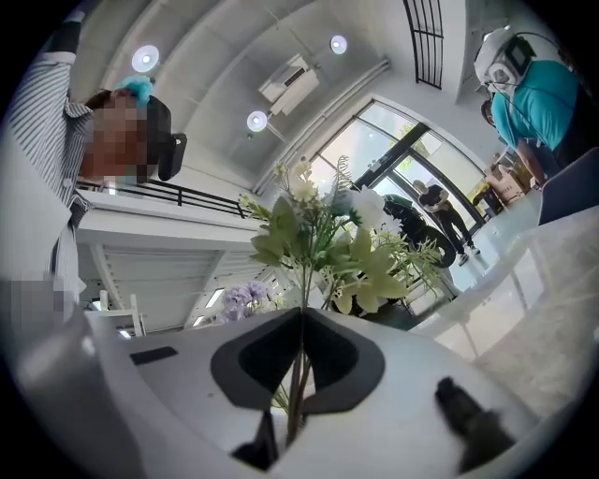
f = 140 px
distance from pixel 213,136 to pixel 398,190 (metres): 5.25
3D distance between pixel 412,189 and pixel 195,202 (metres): 4.64
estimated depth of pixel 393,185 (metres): 2.93
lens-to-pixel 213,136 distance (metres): 3.25
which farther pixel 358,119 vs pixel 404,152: pixel 358,119
